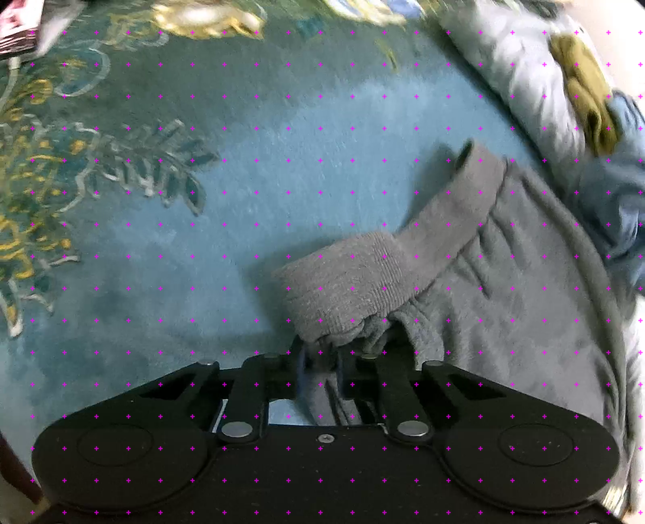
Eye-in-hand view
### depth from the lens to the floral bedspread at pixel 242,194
18.3cm

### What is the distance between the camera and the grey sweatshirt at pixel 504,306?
20.1cm

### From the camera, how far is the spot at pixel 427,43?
26.8cm

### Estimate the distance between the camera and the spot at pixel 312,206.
19.6cm

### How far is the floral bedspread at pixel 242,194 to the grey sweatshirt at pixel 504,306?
20.7cm

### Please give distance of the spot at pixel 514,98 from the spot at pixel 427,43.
11.9cm

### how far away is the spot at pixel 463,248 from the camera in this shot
20.4cm

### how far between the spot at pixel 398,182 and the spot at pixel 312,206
7.2cm

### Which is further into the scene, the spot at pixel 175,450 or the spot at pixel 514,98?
The spot at pixel 514,98

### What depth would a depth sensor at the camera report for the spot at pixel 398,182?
21.9cm

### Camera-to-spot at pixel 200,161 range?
17.8cm

